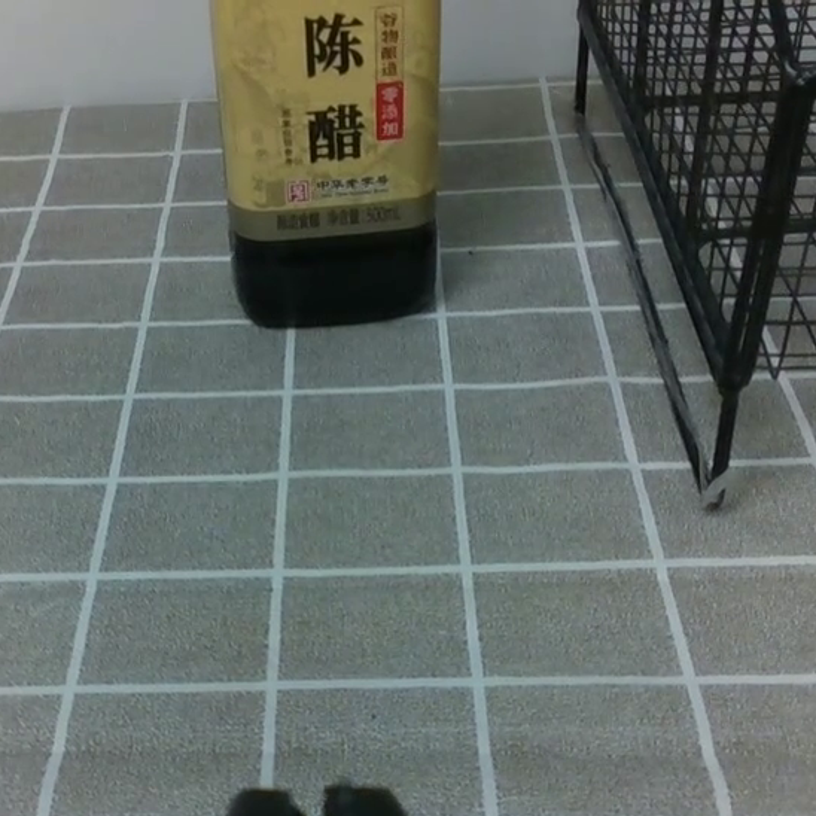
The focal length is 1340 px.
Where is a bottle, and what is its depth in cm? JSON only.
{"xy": [326, 61], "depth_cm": 36.2}
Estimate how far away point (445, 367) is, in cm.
40.4
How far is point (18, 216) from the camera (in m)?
0.487
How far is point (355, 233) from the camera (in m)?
0.397
